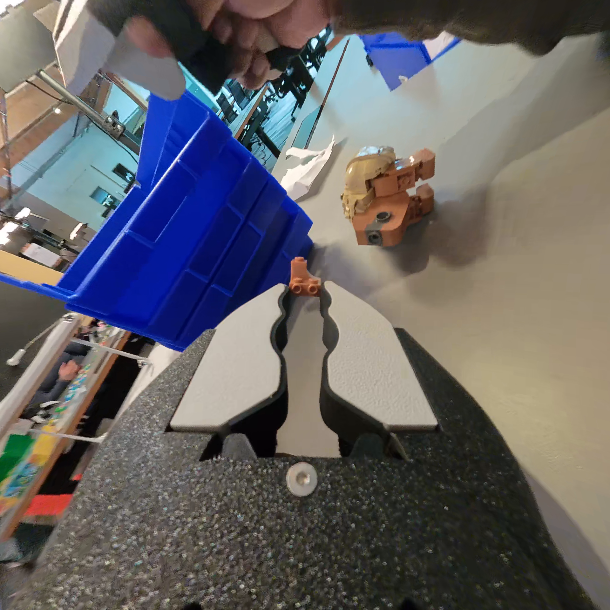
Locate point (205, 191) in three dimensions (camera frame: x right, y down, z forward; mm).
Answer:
(-93, -105, 237)

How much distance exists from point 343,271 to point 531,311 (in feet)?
0.544

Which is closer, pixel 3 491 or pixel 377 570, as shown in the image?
pixel 377 570

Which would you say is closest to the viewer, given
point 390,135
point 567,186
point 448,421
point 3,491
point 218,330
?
point 448,421

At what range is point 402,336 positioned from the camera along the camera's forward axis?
0.090 meters

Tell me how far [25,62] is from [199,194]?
0.647m

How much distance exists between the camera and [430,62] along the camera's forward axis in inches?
15.31

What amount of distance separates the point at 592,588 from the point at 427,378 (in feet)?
0.387

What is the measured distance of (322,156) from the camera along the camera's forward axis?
443mm

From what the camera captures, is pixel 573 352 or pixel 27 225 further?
pixel 27 225

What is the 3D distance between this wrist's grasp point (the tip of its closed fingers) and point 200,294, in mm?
135

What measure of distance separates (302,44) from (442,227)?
181mm

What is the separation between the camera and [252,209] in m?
0.270

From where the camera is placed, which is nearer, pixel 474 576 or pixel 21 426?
pixel 474 576

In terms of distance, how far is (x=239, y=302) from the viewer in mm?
275

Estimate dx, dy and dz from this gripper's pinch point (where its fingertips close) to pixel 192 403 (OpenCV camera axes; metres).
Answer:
(-0.029, 0.036, -0.076)

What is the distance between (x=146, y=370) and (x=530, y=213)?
0.620 metres

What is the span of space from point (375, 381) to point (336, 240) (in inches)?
10.64

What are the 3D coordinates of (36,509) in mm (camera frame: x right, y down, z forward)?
(-1549, 1178, 1474)

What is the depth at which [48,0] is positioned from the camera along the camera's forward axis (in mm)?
866

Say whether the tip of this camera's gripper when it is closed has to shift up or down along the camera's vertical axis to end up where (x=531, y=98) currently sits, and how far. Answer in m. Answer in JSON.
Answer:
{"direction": "up", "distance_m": 0.178}

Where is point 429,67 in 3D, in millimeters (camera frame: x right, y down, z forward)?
(186, -355, 382)

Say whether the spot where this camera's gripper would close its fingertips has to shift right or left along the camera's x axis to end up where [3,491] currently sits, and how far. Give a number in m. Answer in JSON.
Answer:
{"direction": "left", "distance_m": 1.361}

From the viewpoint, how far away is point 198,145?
229 mm

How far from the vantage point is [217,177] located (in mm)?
245

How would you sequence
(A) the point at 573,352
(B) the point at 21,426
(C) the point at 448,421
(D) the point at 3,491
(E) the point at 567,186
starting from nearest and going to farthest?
(C) the point at 448,421 < (A) the point at 573,352 < (E) the point at 567,186 < (D) the point at 3,491 < (B) the point at 21,426

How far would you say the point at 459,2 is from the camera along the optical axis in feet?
0.522
